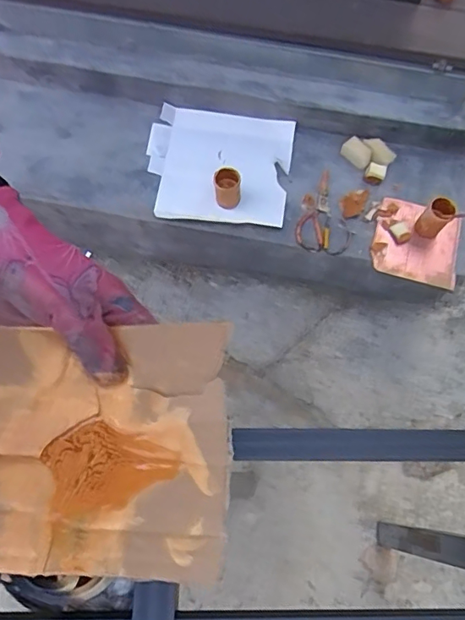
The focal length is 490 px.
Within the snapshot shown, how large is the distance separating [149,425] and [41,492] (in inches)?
2.74

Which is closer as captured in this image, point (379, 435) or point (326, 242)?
point (379, 435)

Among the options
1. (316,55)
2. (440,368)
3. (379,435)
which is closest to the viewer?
(379,435)

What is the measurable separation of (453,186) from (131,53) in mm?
760

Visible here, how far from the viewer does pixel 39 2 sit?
3.371 ft

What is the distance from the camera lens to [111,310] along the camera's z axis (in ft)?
0.966

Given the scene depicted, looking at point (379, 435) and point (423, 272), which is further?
point (423, 272)

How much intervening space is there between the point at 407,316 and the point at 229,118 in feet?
2.071

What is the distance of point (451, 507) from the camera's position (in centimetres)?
106.8

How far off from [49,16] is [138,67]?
21.1 cm

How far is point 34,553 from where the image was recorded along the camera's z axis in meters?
0.263

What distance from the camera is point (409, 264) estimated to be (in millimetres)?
1016

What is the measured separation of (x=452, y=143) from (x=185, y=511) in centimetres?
107.0

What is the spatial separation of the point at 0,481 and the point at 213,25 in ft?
3.303

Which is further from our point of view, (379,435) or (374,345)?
(374,345)

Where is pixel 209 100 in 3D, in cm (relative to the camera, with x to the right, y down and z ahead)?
(-5.2, -46.4, 107.7)

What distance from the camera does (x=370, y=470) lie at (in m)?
1.092

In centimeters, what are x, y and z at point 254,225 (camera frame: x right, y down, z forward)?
(4.7, -17.9, 102.2)

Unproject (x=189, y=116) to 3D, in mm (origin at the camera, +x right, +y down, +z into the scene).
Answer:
(-96, -432, 1087)

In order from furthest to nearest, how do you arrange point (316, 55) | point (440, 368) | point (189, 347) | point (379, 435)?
point (440, 368)
point (316, 55)
point (379, 435)
point (189, 347)

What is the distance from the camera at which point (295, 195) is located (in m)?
1.063

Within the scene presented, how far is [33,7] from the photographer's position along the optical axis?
1024mm

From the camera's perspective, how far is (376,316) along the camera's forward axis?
119.5cm
